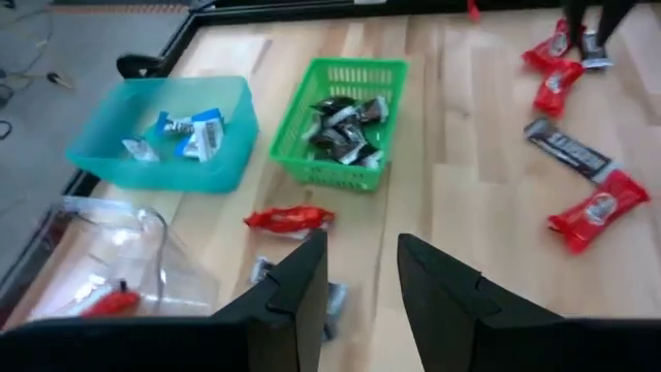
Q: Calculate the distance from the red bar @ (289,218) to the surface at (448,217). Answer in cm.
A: About 15.1 cm.
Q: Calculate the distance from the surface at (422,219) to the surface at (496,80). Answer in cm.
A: About 21.4 cm.
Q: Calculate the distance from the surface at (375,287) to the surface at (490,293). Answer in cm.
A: About 23.4 cm.
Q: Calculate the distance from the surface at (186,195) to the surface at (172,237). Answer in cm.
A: About 5.2 cm.
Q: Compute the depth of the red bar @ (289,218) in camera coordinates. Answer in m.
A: About 0.322 m.
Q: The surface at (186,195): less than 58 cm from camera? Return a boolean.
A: True
